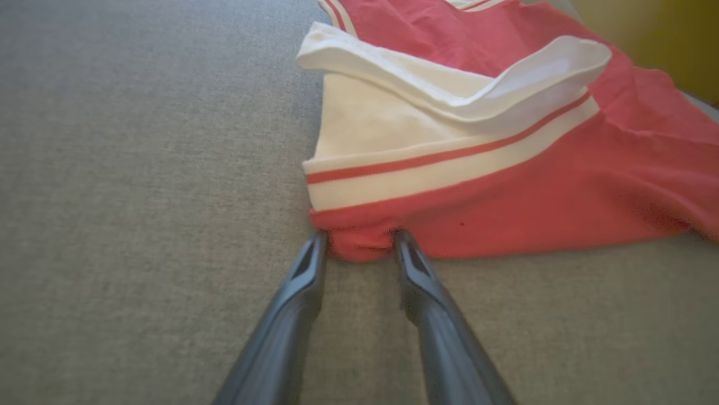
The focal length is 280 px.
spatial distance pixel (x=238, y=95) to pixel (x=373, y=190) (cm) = 8.3
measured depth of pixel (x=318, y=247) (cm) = 9.0
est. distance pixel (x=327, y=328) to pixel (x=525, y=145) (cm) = 11.0
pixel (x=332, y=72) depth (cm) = 11.2
